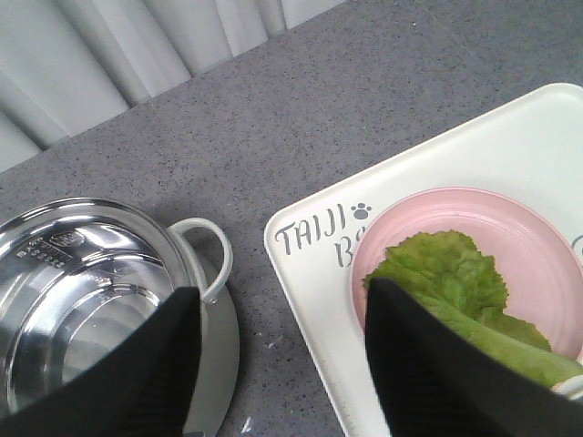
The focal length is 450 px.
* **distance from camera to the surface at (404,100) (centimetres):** 53
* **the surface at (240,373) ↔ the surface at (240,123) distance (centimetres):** 30
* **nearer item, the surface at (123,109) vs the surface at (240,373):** surface at (240,373)
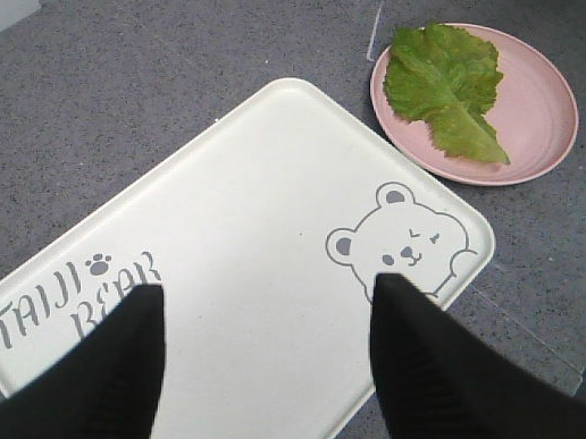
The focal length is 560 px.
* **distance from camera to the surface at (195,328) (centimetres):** 45
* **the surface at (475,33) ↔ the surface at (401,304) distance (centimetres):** 57
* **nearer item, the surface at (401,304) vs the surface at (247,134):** surface at (401,304)
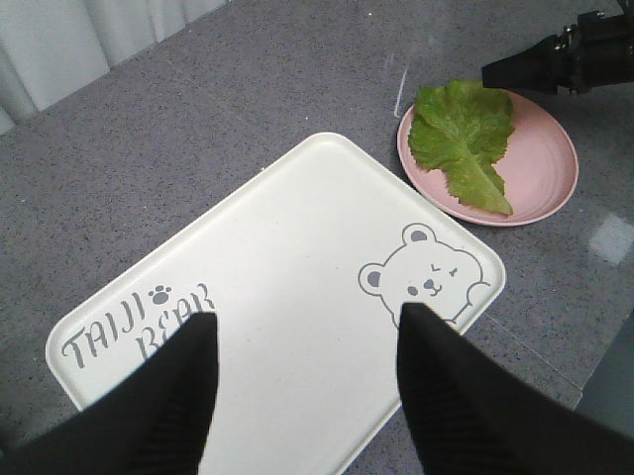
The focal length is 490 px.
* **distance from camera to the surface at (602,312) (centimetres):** 48
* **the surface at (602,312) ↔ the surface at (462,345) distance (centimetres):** 47
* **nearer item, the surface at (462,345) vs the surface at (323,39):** surface at (462,345)
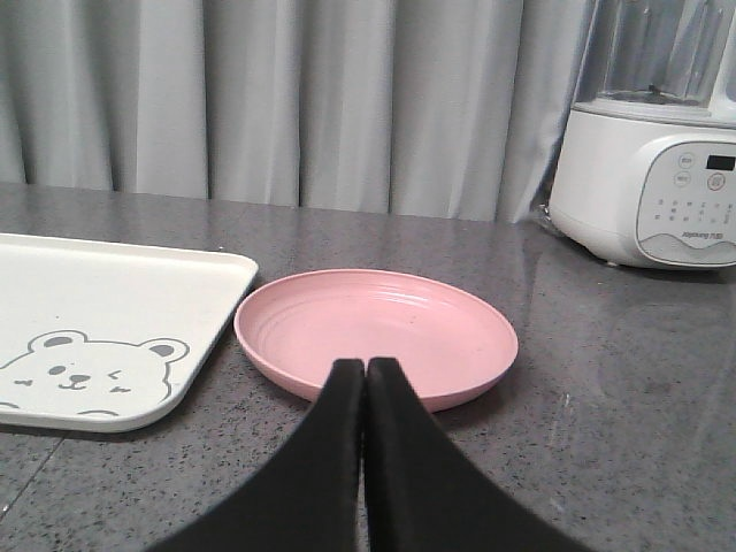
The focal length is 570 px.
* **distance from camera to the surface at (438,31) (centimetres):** 75
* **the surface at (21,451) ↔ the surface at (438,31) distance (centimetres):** 66
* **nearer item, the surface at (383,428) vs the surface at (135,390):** surface at (383,428)
